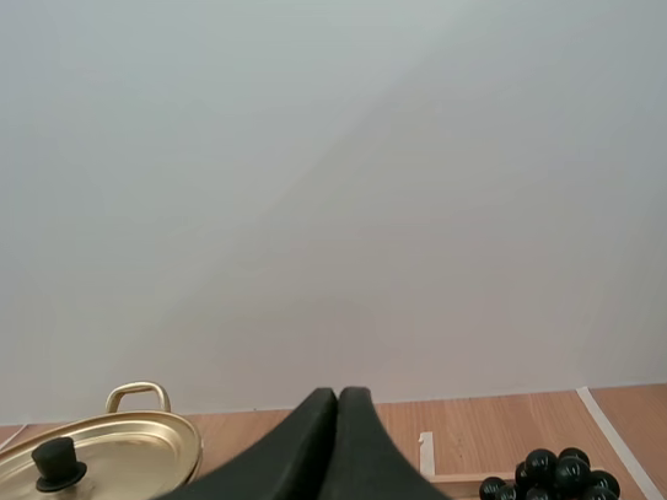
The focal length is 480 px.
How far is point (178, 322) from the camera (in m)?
0.497
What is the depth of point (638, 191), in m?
0.439
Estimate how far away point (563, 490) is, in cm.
27.5
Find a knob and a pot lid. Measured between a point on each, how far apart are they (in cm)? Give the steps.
Knob: at (59, 466), depth ≈ 30.1 cm
Pot lid: at (91, 468), depth ≈ 32.0 cm
Difference across the image ≈ 1.2 cm
Depth difference = 32.0 - 30.1 = 1.9 cm
Straight-line distance = √(difference across the image² + depth difference²) = √(1.2² + 1.9²) = 2.2 cm
